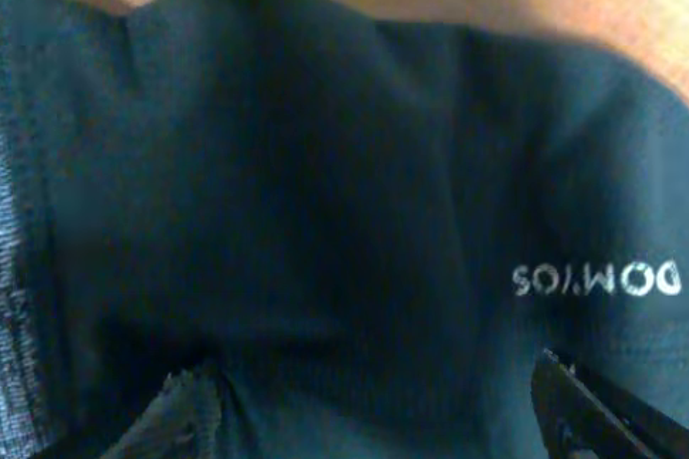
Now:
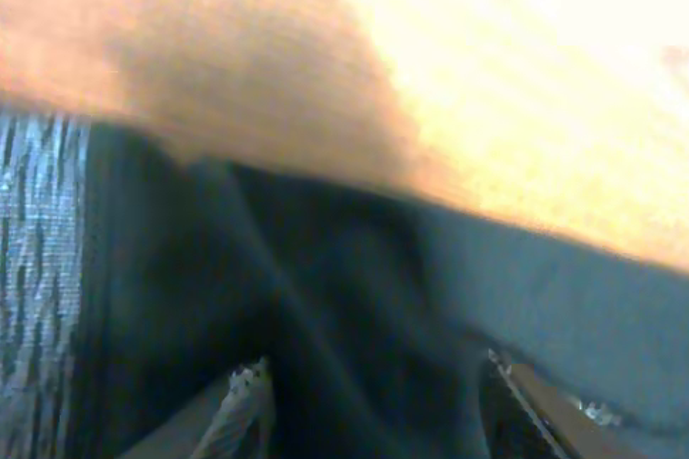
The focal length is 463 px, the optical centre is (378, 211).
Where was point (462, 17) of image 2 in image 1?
out of view
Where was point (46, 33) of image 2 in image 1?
out of view
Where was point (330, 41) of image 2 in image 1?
out of view
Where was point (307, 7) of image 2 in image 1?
out of view
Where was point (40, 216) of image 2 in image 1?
out of view
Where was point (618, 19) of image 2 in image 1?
out of view
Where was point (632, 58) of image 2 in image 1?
out of view
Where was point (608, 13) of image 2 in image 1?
out of view
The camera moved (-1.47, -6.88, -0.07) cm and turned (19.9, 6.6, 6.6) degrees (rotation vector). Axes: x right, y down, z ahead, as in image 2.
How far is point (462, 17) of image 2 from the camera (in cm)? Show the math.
Same point in image 1: out of view, so can't triangulate
Estimated depth ~ 17.8 cm
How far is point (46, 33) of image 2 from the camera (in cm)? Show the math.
Same point in image 1: out of view, so can't triangulate
Estimated depth ~ 11.5 cm
